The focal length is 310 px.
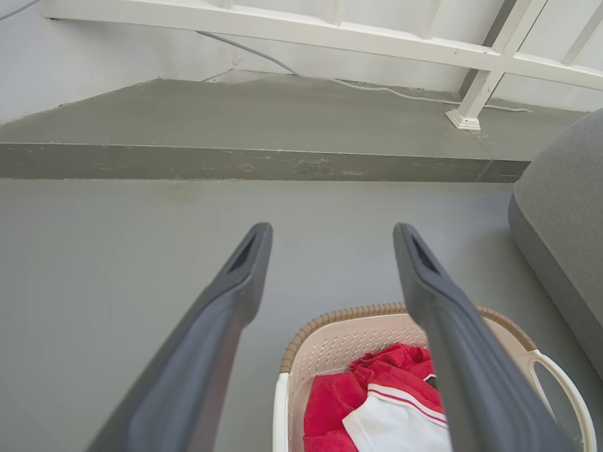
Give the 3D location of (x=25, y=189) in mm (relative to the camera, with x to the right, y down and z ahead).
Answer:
(-463, -61, 521)

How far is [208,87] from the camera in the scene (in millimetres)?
681

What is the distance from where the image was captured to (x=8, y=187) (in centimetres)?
51.9

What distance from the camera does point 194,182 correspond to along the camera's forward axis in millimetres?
586

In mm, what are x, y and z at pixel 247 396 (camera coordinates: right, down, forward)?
(-65, 206, 377)

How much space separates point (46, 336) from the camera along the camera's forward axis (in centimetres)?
38.8

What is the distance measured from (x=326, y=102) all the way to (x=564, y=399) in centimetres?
70.8

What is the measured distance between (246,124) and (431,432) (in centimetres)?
56.6

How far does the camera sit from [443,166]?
2.165 ft

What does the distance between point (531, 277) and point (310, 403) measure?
1.576ft

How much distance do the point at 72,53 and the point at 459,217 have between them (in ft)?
2.58

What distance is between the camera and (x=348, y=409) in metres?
0.33

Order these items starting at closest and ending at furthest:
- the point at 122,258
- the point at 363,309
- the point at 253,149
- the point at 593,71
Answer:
the point at 363,309 → the point at 122,258 → the point at 253,149 → the point at 593,71

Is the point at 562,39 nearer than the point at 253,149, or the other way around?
the point at 253,149

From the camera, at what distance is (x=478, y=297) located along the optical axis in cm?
50.7

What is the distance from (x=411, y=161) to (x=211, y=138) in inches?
15.92

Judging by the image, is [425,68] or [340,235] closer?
[340,235]

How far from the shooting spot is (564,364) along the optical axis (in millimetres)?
443

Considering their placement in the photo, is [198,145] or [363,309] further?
[198,145]

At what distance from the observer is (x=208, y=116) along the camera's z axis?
60.8cm

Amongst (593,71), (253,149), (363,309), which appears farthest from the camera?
(593,71)

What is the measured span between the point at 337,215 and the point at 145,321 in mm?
352

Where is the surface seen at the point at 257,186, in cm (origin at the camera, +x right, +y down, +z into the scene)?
(-8.5, -7.8, 60.3)
